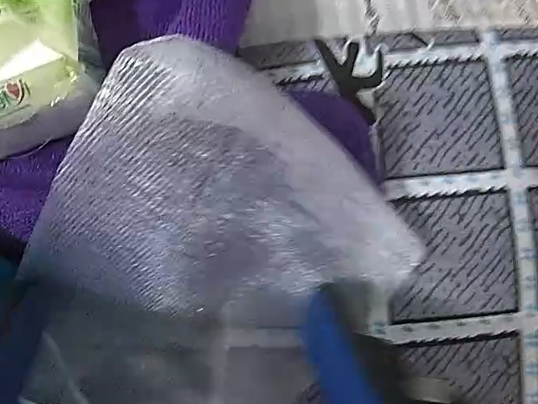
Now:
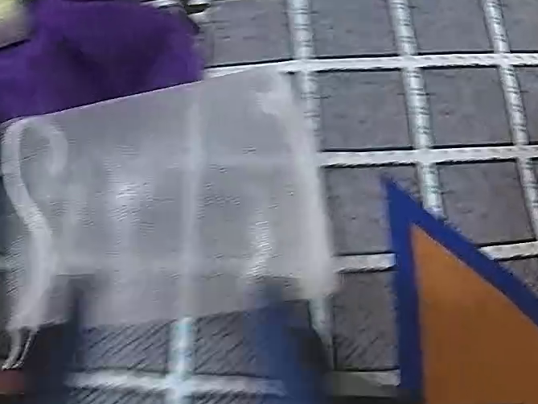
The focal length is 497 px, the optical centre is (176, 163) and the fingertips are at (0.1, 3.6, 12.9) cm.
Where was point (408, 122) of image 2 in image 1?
out of view
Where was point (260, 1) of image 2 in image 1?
[451, 73]
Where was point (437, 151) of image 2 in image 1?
out of view
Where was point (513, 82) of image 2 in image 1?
out of view
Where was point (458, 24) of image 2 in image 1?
out of view
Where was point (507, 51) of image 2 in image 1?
out of view
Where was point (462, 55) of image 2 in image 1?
out of view
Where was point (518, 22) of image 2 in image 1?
out of view
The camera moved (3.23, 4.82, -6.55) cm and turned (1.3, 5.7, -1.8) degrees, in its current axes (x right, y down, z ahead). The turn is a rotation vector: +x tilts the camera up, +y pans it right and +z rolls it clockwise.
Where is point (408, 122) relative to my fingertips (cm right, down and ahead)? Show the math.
In image 1: out of view, so can't triangulate
Depth by eye ≈ 17.2 cm
Right of the camera ≈ 8.7 cm
Down from the camera ≈ -1.5 cm
From the fingertips = (right, down, depth) - fingertips = (8.7, -1.5, 17.2) - (0.1, 3.6, 12.9) = (8.6, -5.1, 4.3) cm
Between the fingers? no
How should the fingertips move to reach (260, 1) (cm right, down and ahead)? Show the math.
In image 1: (451, 73)
Lens distortion: too large to triangulate
Depth by eye ≈ 20.3 cm
Right of the camera ≈ 3.6 cm
Down from the camera ≈ -7.0 cm
From the fingertips = (right, down, depth) - fingertips = (3.6, -7.0, 20.3) - (0.1, 3.6, 12.9) = (3.5, -10.6, 7.4) cm
Between the fingers? no
